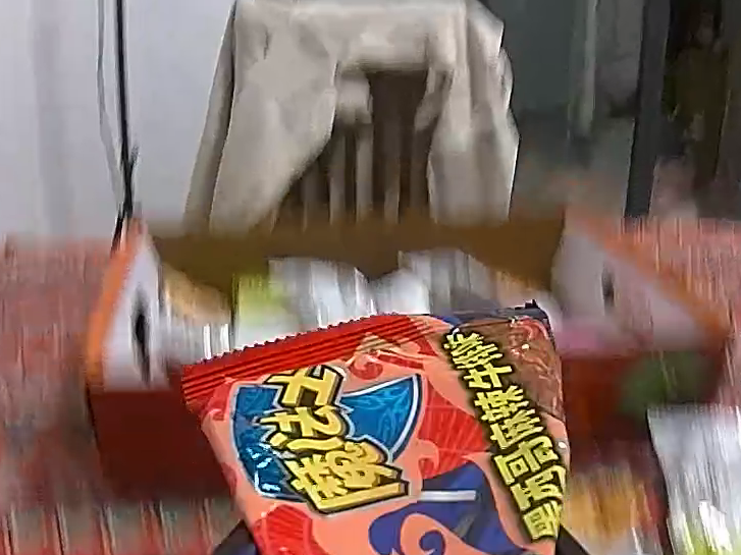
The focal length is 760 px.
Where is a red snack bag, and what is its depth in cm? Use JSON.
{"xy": [394, 456], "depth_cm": 12.5}
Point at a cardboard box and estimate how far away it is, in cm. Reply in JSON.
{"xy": [151, 443], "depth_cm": 33.4}
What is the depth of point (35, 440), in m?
0.38
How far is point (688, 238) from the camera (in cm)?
74.5
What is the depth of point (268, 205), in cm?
128.8
